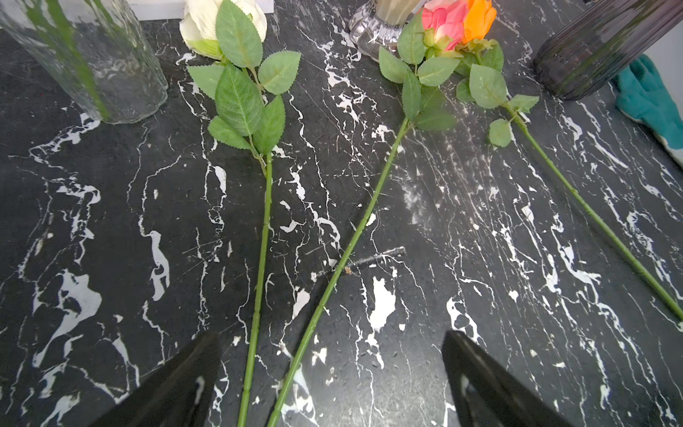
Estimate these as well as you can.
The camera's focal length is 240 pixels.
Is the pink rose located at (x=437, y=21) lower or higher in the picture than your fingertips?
Higher.
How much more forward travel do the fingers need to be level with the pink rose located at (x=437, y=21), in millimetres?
306 millimetres.
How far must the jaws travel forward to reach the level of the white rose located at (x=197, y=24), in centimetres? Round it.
21 centimetres.
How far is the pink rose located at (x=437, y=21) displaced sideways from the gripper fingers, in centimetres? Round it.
13 centimetres to the right.
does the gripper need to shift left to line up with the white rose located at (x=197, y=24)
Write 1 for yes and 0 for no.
1
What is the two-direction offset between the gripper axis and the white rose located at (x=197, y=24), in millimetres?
130 millimetres to the left, 132 millimetres up.
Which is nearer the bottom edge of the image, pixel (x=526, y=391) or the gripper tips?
Pixel (x=526, y=391).
